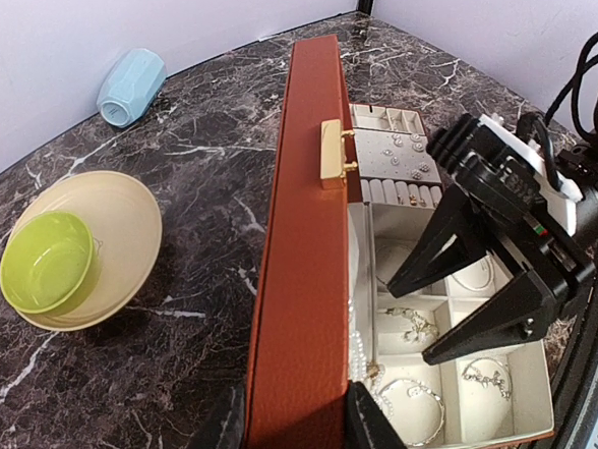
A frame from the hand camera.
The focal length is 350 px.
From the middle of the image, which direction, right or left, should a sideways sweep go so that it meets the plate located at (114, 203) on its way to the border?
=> left
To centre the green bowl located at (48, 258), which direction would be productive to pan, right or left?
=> left
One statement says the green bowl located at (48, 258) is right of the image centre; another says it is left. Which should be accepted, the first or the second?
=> the second
